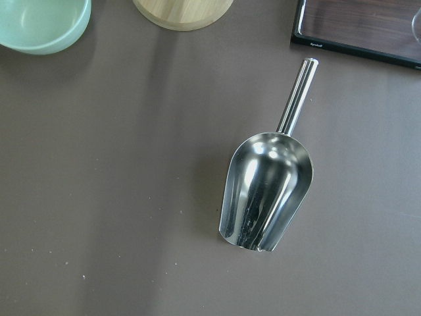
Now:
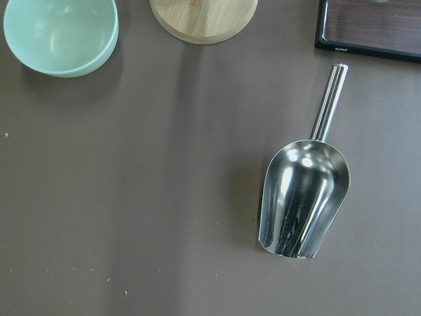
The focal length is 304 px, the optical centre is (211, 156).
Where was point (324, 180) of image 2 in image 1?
[289, 174]
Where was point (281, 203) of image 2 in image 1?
[244, 195]
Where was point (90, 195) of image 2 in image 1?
[53, 176]
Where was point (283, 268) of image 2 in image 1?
[243, 260]
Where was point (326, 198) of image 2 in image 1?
[289, 192]
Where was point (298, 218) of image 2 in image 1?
[260, 211]
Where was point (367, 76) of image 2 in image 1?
[341, 73]
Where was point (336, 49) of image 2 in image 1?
[311, 44]
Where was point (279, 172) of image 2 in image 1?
[244, 164]
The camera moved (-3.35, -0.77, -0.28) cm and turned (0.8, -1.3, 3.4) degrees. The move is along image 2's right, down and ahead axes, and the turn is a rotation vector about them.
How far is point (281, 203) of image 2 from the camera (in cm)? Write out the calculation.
In image 1: (244, 195)
Lens distortion: small
With the camera's turn undone = (244, 195) rotated by (-0.8, 1.3, -3.4) degrees = (253, 197)
Parallax in x = 253 - 281 = -28 px
Pixels from centre = 253 - 211 = 42 px
Depth = (focal length * move right - pixels from centre * move ahead) / parallax = (304 * (-3.35) - 42 * (-0.28)) / (-28) = (-1018.4 - (-11.76)) / (-28) = -1006.64 / (-28) = 36.0 cm
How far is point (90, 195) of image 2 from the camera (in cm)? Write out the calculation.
In image 1: (53, 176)
Lens distortion: small
With the camera's turn undone = (53, 176) rotated by (-0.8, 1.3, -3.4) degrees = (63, 189)
Parallax in x = 63 - 90 = -27 px
Pixels from centre = 63 - 211 = -148 px
Depth = (focal length * move right - pixels from centre * move ahead) / parallax = (304 * (-3.35) - (-148) * (-0.28)) / (-27) = (-1018.4 - 41.44) / (-27) = -1059.84 / (-27) = 39.3 cm
